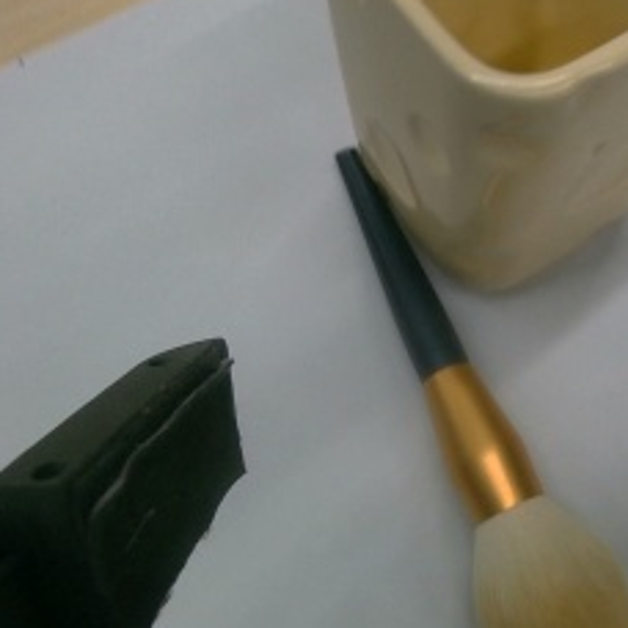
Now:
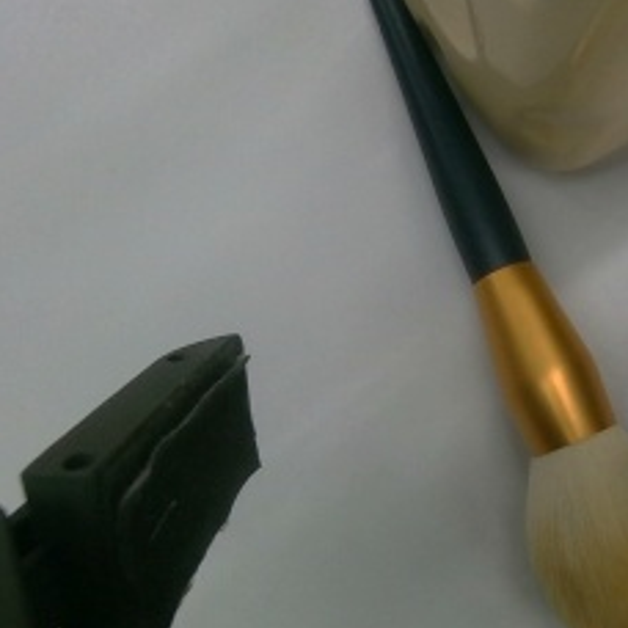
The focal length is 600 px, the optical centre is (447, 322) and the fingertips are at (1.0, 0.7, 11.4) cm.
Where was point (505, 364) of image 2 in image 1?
[448, 446]
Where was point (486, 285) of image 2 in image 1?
[432, 383]
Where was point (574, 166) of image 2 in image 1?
[500, 287]
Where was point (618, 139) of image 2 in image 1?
[533, 265]
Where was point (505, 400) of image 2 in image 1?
[450, 479]
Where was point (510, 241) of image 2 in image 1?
[451, 346]
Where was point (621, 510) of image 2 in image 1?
[546, 564]
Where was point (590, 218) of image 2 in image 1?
[519, 328]
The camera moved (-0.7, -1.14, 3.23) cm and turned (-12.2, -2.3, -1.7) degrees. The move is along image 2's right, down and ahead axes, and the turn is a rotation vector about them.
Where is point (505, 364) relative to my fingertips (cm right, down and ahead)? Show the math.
Same point in image 1: (448, 446)
Lens distortion: small
Without the rotation = (448, 446) rotated by (12.2, 2.3, 1.7) degrees = (470, 317)
Disparity in y = 317 - 364 = -47 px
Pixels from centre = 317 - 322 = -5 px
Depth = (focal length * move down - pixels from centre * move ahead) / disparity = (600 * (-1.14) - (-5) * 3.23) / (-47) = (-684 - (-16.15)) / (-47) = -667.85 / (-47) = 14.2 cm
Right of the camera = (x - centre x) * depth / focal length = (505 - 447) * 14.2 / 600 = 1.4 cm
Down from the camera = (y - centre y) * depth / focal length = (364 - 322) * 14.2 / 600 = 1.0 cm
From the fingertips = (right, down, depth) - fingertips = (1.4, 1.0, 14.2) - (1.0, 0.7, 11.4) = (0.4, 0.3, 2.8) cm
If I closed now, would that point be between the fingertips? no
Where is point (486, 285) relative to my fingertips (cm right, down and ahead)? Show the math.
Same point in image 1: (432, 383)
Lens distortion: small
Without the rotation = (432, 383) rotated by (12.2, 2.3, 1.7) degrees = (456, 255)
Disparity in x = 456 - 486 = -30 px
Pixels from centre = 456 - 447 = 9 px
Depth = (focal length * move right - pixels from centre * move ahead) / disparity = (600 * (-0.7) - 9 * 3.23) / (-30) = (-420 - 29.07) / (-30) = -449.07 / (-30) = 15.0 cm
Right of the camera = (x - centre x) * depth / focal length = (486 - 447) * 15.0 / 600 = 1.0 cm
Down from the camera = (y - centre y) * depth / focal length = (285 - 322) * 15.0 / 600 = -0.9 cm
From the fingertips = (right, down, depth) - fingertips = (1.0, -0.9, 15.0) - (1.0, 0.7, 11.4) = (0.0, -1.6, 3.6) cm
If I closed now, would that point be between the fingertips? no
